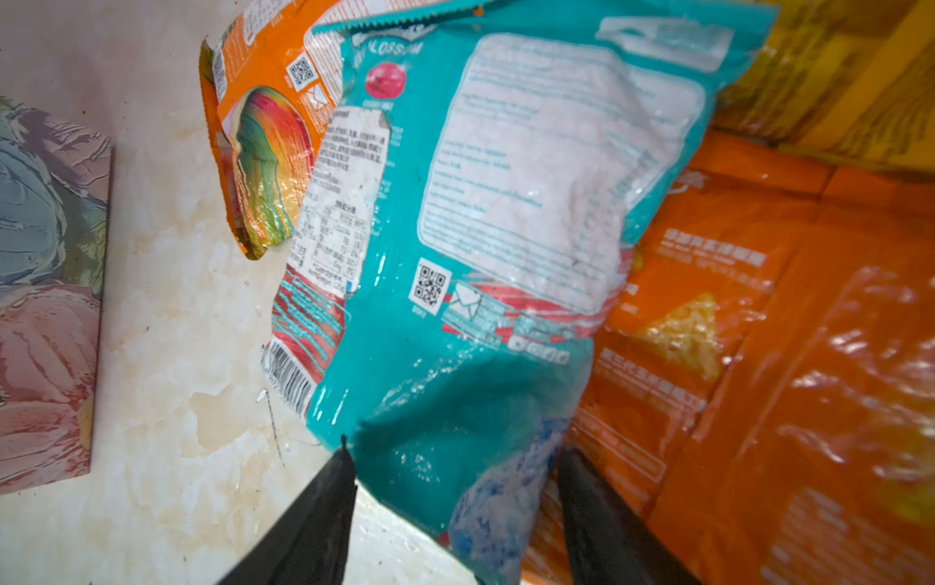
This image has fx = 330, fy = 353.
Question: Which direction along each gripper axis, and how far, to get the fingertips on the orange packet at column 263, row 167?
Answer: Left 8.6 centimeters / up 6.2 centimeters / forward 9.7 centimeters.

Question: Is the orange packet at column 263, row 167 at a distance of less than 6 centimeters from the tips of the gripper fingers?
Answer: No.

